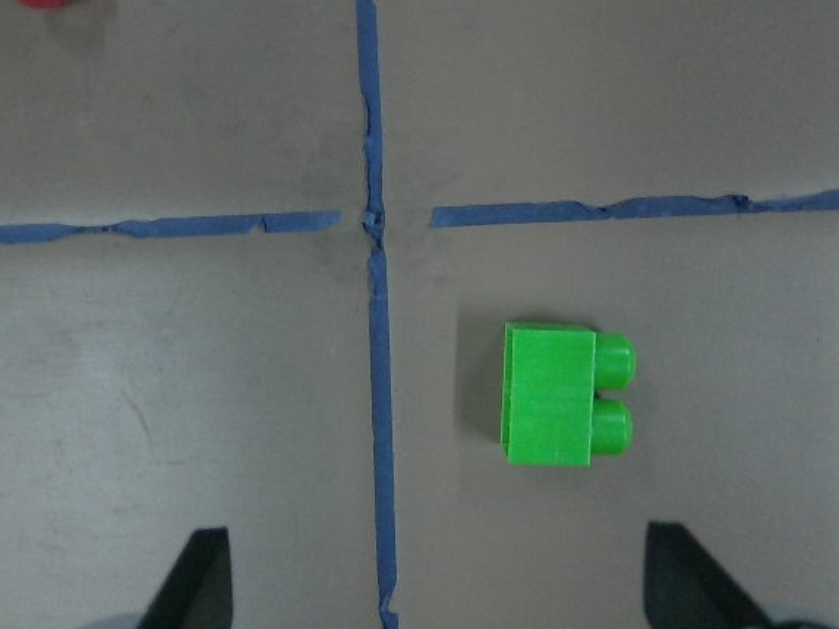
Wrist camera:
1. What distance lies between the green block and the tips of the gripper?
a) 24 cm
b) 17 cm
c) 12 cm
b
